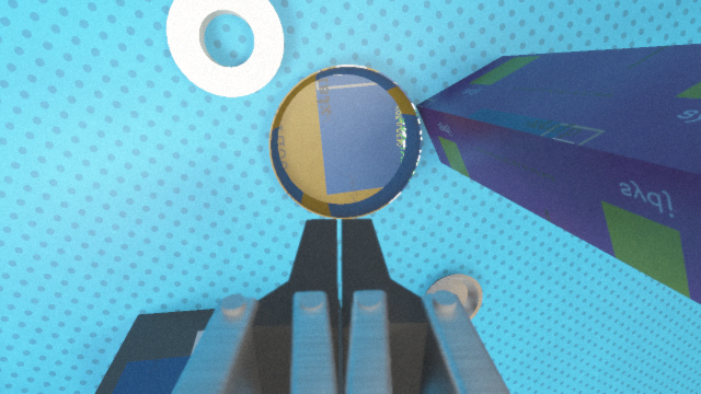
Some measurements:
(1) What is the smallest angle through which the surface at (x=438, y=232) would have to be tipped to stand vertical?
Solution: approximately 90 deg
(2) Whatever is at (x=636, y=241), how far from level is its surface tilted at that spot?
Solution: approximately 90 deg
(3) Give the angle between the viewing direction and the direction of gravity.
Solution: approximately 22 deg
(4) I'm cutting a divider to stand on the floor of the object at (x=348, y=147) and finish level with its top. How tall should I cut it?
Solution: approximately 1.6 cm
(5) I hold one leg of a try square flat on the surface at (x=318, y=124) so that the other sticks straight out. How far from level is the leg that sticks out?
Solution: approximately 90 deg
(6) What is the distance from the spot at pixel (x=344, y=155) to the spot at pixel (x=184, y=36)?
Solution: approximately 12.5 cm
